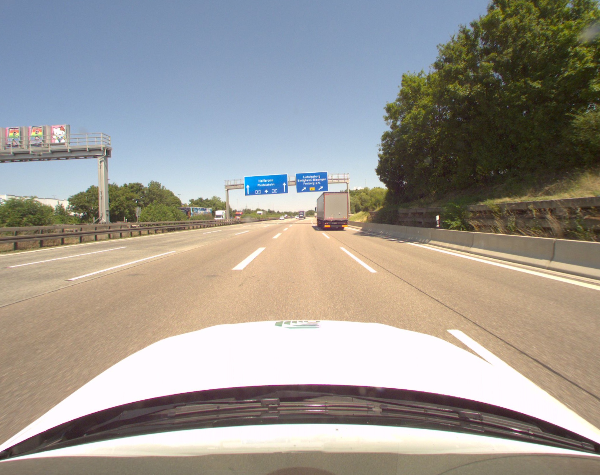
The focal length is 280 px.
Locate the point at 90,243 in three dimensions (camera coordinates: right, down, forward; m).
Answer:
(-12.93, 0.37, 16.95)

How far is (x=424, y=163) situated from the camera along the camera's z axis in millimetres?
19922

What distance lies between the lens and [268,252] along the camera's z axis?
1224 cm

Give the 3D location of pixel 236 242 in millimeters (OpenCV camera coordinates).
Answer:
(-3929, 246, 17203)

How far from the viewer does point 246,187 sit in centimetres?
5621

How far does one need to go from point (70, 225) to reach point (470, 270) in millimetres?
24946

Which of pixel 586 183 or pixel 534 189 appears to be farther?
pixel 534 189

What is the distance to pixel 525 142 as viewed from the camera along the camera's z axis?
1229 centimetres

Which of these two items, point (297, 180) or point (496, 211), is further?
point (297, 180)

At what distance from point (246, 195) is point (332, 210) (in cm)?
3235

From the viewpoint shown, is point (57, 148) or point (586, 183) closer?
point (586, 183)

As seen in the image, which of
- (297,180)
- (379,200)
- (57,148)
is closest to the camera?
(57,148)

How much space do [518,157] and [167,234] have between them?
89.2 ft

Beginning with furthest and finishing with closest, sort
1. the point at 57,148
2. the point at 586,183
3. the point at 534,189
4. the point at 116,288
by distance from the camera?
the point at 57,148 > the point at 534,189 > the point at 586,183 > the point at 116,288

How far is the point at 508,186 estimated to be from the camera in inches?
503

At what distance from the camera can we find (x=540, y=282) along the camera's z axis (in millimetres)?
6340

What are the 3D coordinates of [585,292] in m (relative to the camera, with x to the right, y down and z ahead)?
(5.42, 1.00, 5.55)

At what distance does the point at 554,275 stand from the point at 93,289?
10.8 m

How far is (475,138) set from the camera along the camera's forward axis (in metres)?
15.0

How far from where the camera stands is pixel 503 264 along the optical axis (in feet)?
28.4

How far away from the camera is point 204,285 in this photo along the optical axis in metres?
6.30

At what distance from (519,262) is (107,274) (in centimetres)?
1207

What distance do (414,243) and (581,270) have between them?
8.29 m
